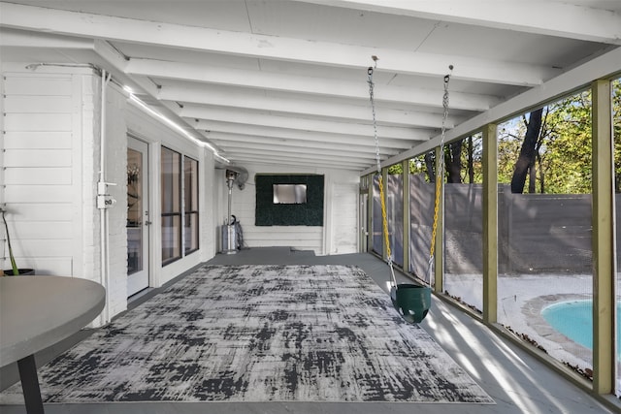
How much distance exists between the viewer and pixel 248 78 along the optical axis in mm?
3178

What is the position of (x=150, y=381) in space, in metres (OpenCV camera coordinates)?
(-1.15, 1.26, 2.33)

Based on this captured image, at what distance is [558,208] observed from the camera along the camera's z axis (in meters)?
2.69

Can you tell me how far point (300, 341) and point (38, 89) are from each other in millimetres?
3507

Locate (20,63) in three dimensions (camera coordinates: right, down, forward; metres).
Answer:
(-2.79, -1.38, 3.11)

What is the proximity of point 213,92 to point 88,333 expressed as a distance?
2.86m

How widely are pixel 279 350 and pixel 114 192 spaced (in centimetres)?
252

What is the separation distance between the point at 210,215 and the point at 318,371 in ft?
18.7

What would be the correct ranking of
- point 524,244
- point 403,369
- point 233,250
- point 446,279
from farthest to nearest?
point 233,250 > point 446,279 > point 524,244 > point 403,369

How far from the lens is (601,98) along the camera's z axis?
7.14 ft

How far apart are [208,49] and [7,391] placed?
2.82 meters

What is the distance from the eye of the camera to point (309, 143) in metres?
6.01

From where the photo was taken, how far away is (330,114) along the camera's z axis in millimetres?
4035

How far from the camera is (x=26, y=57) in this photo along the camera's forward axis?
118 inches

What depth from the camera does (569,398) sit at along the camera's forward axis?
7.11 feet

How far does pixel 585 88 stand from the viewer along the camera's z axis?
7.72 feet

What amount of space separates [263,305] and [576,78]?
3762 millimetres

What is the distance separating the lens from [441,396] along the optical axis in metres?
2.20

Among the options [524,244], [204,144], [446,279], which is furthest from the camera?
[204,144]

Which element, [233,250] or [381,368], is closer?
[381,368]

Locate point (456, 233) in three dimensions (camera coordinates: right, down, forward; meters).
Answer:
(1.95, 0.35, 4.32)

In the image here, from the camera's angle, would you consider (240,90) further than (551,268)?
Yes

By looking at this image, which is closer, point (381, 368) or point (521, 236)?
point (381, 368)
